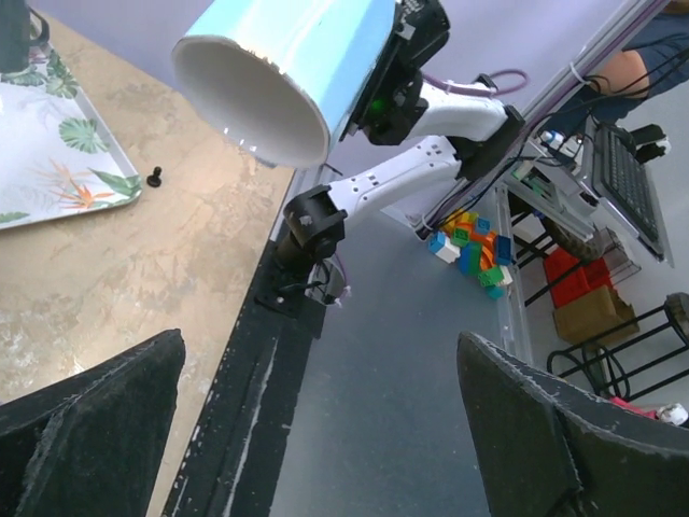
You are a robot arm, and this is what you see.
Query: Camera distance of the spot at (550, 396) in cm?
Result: 8.8 centimetres
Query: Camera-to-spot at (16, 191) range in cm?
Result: 57.1 centimetres
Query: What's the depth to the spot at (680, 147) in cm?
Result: 250.2 centimetres
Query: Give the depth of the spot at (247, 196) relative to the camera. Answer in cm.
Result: 79.2 centimetres
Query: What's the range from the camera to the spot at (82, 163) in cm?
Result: 64.7 centimetres
